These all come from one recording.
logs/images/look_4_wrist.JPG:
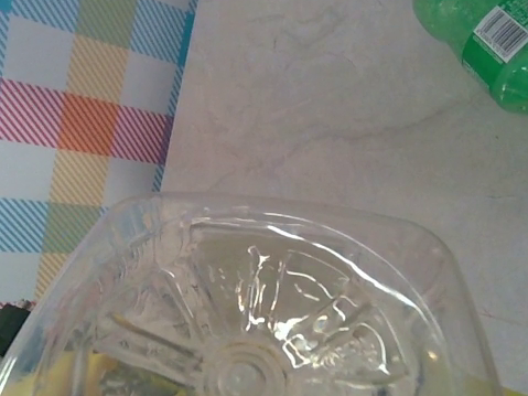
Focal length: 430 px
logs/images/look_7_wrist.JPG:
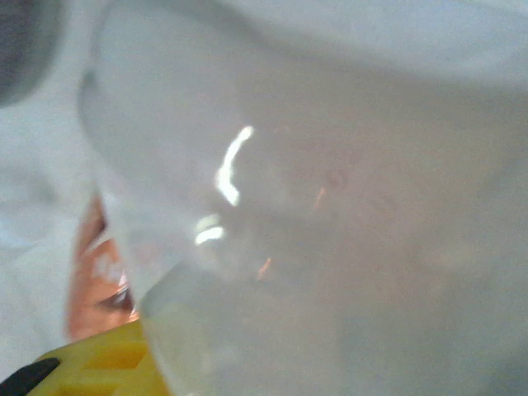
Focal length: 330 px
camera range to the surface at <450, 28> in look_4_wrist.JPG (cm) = 28.9
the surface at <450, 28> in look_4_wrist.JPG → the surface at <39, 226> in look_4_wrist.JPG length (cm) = 62.4
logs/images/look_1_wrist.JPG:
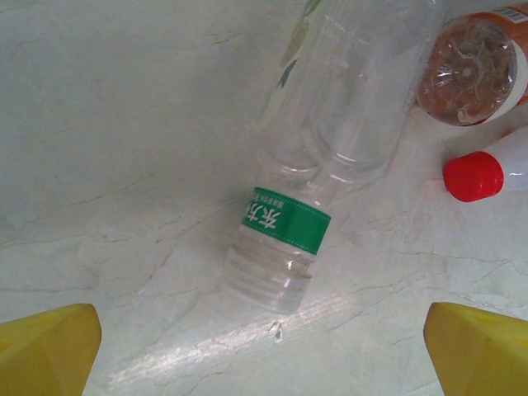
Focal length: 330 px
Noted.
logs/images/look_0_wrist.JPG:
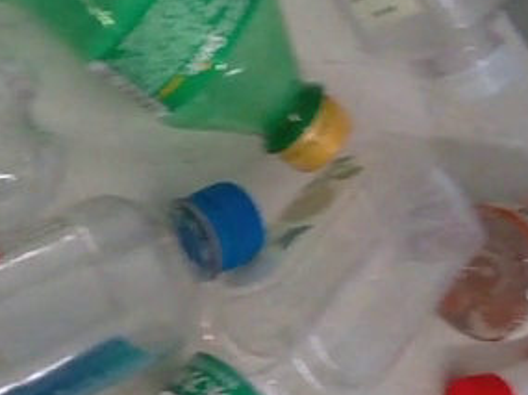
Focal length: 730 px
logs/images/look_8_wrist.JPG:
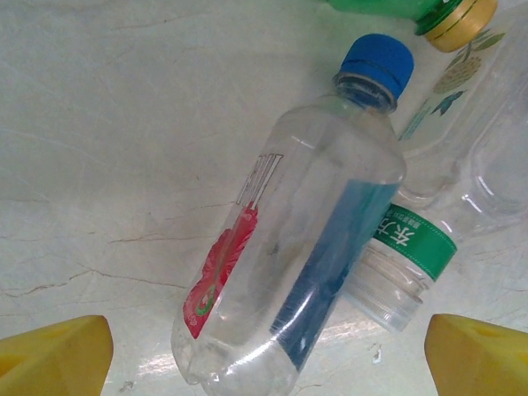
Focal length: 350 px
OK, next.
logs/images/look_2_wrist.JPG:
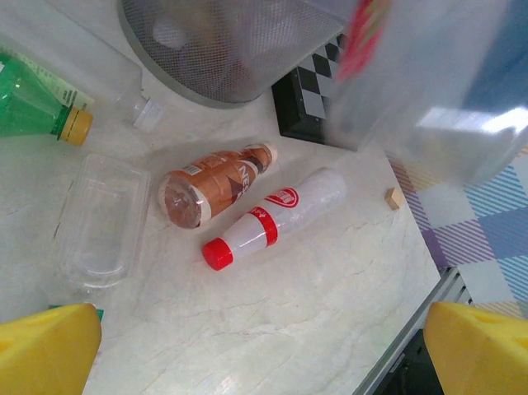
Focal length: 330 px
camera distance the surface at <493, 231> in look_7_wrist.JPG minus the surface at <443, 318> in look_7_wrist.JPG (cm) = -2.2
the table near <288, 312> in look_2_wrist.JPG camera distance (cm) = 38.1
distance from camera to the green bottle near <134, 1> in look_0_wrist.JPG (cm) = 22.0
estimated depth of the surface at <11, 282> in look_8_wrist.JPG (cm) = 15.4
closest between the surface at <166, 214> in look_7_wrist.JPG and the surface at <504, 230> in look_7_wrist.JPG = surface at <504, 230> in look_7_wrist.JPG
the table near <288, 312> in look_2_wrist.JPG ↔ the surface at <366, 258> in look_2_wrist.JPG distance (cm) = 18.3
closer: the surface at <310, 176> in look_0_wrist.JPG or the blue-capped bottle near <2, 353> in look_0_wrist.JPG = blue-capped bottle near <2, 353> in look_0_wrist.JPG
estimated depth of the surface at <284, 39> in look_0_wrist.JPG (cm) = 25.6
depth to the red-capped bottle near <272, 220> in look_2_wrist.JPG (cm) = 34.7
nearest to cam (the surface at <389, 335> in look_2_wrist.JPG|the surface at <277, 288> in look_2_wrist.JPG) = surface at <277, 288> in look_2_wrist.JPG
